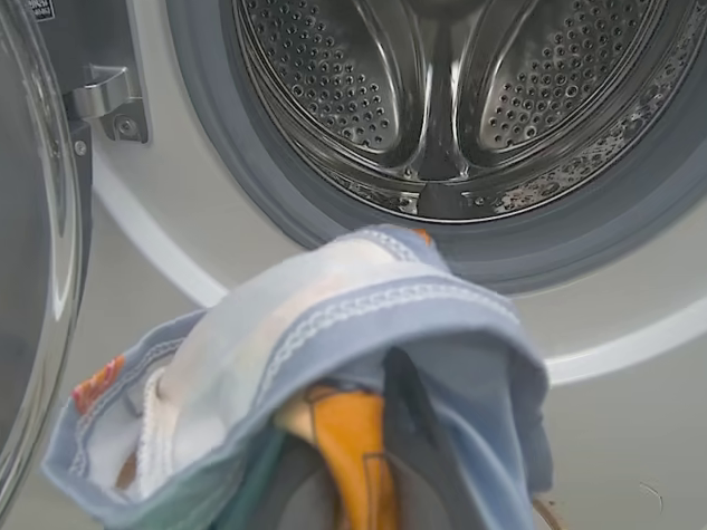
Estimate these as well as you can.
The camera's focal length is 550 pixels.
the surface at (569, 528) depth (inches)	19.7
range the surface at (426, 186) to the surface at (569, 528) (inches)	13.4
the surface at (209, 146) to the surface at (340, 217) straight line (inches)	3.6
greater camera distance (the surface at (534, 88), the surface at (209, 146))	surface at (534, 88)
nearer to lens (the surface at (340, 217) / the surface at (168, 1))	surface at (168, 1)
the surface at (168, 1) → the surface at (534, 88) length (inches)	16.2
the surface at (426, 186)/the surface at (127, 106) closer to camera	surface at (127, 106)
